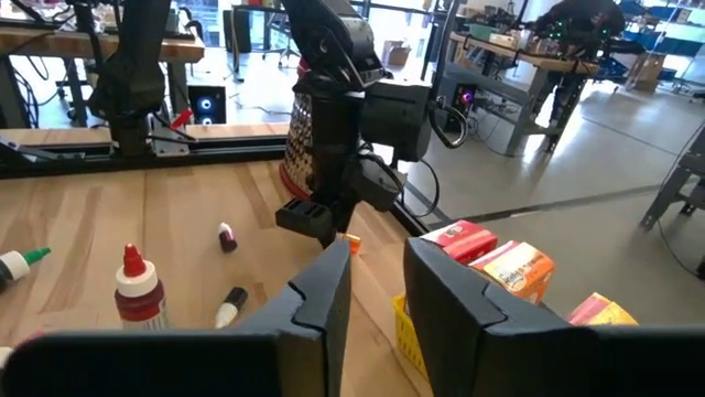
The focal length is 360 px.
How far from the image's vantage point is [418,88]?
0.355 metres

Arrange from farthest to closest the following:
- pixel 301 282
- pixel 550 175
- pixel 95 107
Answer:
pixel 550 175 > pixel 95 107 > pixel 301 282

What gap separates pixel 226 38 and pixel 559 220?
11.538 feet

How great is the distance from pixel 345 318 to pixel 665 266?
271.8 centimetres

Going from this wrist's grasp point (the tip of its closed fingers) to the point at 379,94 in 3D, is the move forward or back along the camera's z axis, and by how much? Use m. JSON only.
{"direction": "forward", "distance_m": 0.258}

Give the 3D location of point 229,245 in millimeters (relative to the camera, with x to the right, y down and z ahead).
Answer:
(-150, 63, 445)

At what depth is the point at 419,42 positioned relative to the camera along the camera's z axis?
4.675 metres

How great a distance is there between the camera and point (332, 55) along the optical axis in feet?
1.181

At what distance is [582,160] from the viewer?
332.7 cm

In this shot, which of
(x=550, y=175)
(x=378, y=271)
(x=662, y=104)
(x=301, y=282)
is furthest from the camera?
(x=662, y=104)

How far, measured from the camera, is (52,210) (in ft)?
1.526

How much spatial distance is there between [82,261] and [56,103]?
2906mm

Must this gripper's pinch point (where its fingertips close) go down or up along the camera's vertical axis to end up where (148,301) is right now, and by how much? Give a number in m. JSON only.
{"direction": "down", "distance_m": 0.065}

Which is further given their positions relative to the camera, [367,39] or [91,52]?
[91,52]

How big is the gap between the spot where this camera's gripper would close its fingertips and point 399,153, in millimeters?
273

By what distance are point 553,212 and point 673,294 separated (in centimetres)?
76.7

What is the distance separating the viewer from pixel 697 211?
2.699m

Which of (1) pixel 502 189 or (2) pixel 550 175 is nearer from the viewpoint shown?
(1) pixel 502 189

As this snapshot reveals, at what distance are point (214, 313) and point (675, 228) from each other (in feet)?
10.354

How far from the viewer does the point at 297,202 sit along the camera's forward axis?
411 mm

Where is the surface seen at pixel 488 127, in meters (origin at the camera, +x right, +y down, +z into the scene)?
(1.327, -0.645, 3.421)

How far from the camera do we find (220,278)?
408 millimetres

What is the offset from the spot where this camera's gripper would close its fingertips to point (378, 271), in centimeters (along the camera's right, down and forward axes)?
(2.5, 7.9, 34.6)

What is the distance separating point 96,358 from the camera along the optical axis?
1.35 inches

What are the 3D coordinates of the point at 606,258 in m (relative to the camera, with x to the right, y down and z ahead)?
(1.478, 0.367, 2.042)

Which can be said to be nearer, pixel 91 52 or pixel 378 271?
pixel 378 271

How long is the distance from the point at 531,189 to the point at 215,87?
2.306 meters
